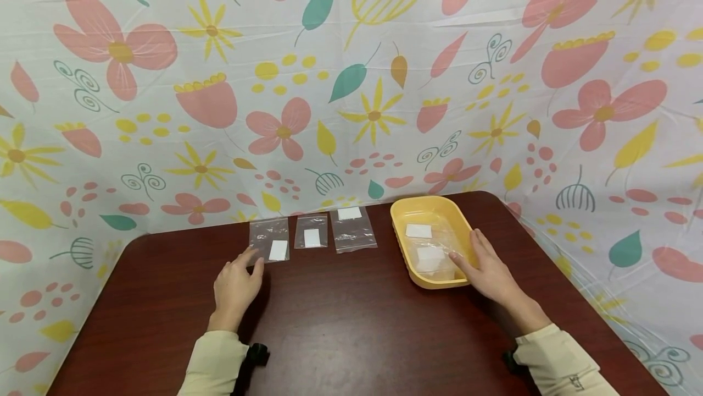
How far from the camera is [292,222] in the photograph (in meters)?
0.71

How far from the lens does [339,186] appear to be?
0.66 m

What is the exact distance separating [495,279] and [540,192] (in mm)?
308

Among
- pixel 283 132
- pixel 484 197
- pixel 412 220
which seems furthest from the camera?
pixel 484 197

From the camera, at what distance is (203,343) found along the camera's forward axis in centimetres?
40.8

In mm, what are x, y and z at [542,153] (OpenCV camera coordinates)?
(453, -114, 589)

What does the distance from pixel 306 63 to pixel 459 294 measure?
1.838 feet

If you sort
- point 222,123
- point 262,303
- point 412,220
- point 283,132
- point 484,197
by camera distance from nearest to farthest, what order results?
1. point 222,123
2. point 283,132
3. point 262,303
4. point 412,220
5. point 484,197

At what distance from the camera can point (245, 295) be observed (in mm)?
469

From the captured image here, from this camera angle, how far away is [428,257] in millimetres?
580

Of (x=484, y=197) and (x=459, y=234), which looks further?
(x=484, y=197)

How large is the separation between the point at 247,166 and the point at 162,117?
0.17 metres

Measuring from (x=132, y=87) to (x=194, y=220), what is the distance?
0.39m

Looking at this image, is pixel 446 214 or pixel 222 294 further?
pixel 446 214

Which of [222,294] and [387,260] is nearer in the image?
[222,294]

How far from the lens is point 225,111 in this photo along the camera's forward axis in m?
0.44

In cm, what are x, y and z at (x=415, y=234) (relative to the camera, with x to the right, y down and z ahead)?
(18.0, 9.8, 63.9)

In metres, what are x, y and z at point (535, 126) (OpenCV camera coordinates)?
(0.421, -0.174, 0.566)

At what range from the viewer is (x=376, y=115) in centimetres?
48.1

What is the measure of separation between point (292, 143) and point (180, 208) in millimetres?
336

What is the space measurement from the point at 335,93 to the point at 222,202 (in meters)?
0.40

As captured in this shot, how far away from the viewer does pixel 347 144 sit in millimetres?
533

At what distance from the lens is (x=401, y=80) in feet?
1.38
